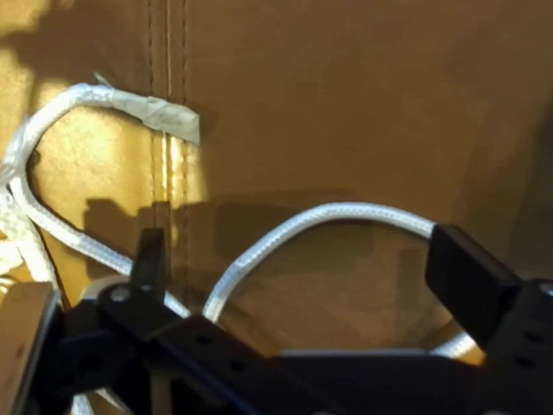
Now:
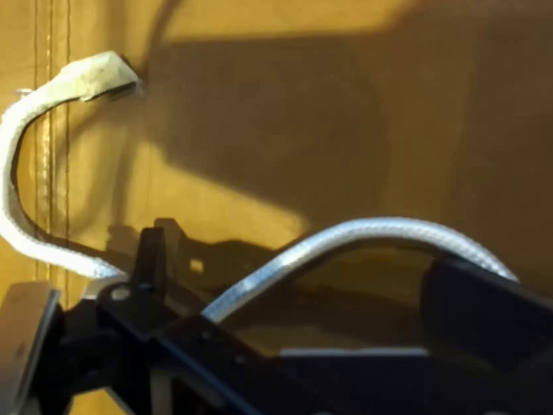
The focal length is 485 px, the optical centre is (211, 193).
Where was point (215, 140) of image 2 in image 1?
[336, 46]
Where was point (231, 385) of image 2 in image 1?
on the gripper
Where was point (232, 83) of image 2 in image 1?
out of view
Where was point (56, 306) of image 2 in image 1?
on the gripper
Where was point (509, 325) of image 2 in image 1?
on the gripper
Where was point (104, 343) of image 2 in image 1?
on the gripper
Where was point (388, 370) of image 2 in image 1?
on the gripper
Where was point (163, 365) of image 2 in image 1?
on the gripper
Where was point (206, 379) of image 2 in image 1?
on the gripper
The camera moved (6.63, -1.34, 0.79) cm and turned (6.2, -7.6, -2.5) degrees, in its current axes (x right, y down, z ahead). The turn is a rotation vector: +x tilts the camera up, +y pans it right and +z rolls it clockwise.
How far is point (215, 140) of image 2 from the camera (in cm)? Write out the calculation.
Match in image 1: (336, 46)
Lens distortion: small
Corrected for the turn = (336, 46) rotated by (-6.2, 7.6, 2.5) degrees = (409, 104)
Shift in x = 409 - 215 = 194 px
Pixels from centre = 409 - 211 = 198 px
Depth = (focal length · move right - pixels from centre · move ahead) / shift = (485 · 6.63 - 198 · 0.79) / 194 = (3215.55 - 156.42) / 194 = 3059.13 / 194 = 15.8 cm
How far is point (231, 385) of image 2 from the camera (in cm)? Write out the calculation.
Match in image 1: it moves with the camera, so can't triangulate
Estimated depth ≈ 7.9 cm
